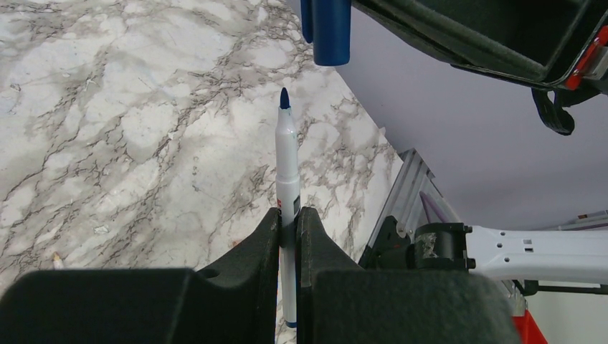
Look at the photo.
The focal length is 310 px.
| dark blue cap position in the image | (331, 33) |
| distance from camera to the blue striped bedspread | No blue striped bedspread in view |
| d(the spot at pixel (104, 198), the blue-tipped pen at (287, 164)) | 9.7 inches |
| the spot at pixel (461, 231) camera depth | 15.8 inches |
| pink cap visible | 0 |
